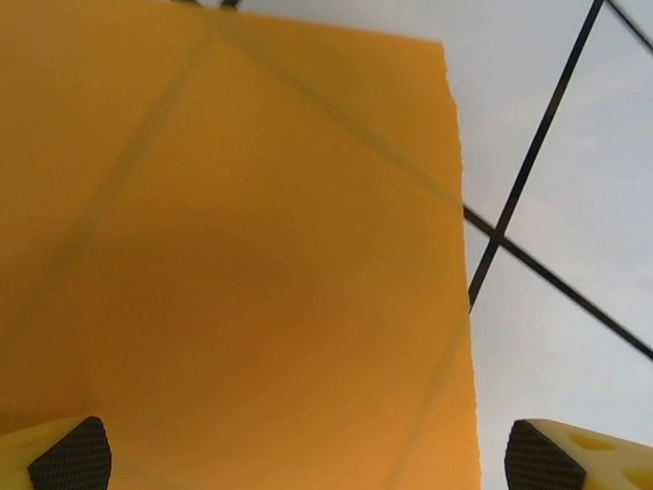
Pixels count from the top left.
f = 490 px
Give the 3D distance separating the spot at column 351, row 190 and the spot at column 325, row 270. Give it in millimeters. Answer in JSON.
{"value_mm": 23}
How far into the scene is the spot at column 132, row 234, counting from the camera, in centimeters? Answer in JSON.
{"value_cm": 10.6}
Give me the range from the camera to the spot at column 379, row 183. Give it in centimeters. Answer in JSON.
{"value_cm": 13.3}
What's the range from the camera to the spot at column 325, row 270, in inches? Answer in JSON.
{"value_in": 4.9}
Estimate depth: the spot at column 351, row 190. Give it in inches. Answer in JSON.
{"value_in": 5.1}
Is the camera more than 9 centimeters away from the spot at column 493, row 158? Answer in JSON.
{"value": true}
